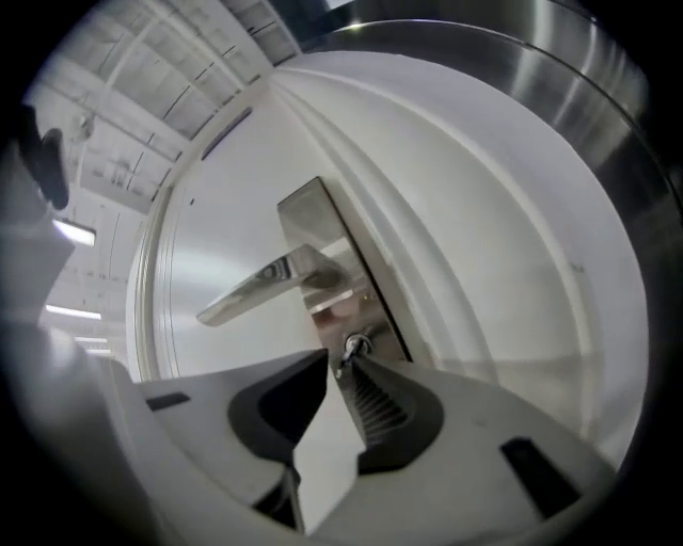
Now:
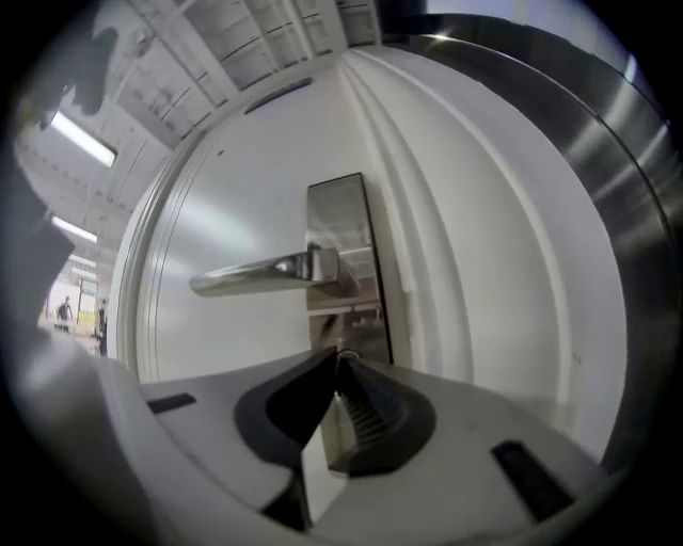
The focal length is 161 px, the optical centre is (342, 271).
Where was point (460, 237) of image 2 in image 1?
[416, 197]
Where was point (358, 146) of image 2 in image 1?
[310, 154]
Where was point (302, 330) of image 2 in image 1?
[310, 331]
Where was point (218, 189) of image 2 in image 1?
[199, 234]
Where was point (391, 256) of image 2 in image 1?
[366, 238]
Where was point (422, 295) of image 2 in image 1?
[400, 260]
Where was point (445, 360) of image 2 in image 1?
[443, 311]
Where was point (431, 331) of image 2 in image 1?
[420, 288]
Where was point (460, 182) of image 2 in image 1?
[402, 152]
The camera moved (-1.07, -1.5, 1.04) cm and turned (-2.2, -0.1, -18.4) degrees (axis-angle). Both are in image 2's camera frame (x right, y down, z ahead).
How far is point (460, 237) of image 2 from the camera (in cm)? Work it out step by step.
In image 1: (416, 197)
Lens distortion: too large to triangulate
Estimated depth ≈ 9.5 cm
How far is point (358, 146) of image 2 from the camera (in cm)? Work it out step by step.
In image 1: (310, 154)
Lens distortion: too large to triangulate
Estimated depth ≈ 19.5 cm
